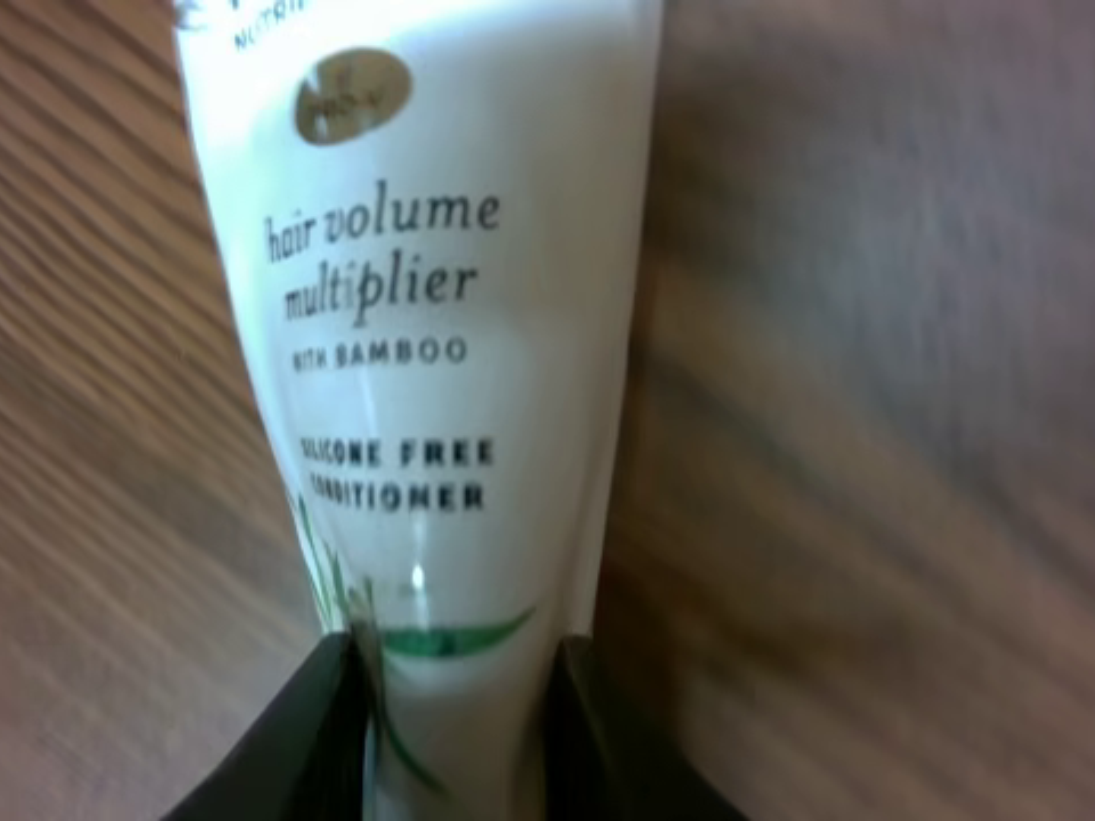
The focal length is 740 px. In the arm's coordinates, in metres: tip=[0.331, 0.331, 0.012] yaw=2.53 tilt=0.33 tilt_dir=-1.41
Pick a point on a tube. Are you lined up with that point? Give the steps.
Tube: pixel (420, 128)
Going straight down, the gripper lands at: (454, 678)
Gap right in the picture ≈ -0.005 m
Gap up in the picture ≈ 0.067 m
Picture right, in the arm's axes = (cos(yaw), sin(yaw)) = (cos(2.53), sin(2.53)) = (-0.819, 0.574)
Picture up, in the arm's axes = (-sin(yaw), cos(yaw)) = (-0.574, -0.819)
Move = gap right × picture right + gap up × picture up = -0.005 × (-0.819, 0.574) + 0.067 × (-0.574, -0.819) = (-0.034, -0.058) m
Target = tip + move = (0.331, 0.331) + (-0.034, -0.058) = (0.297, 0.273) m
Distance to move = √((-0.034)² + (-0.058)²) = 0.067 m
Lined up (within 0.02 m)? 0.067 ≥ 0.02, so no
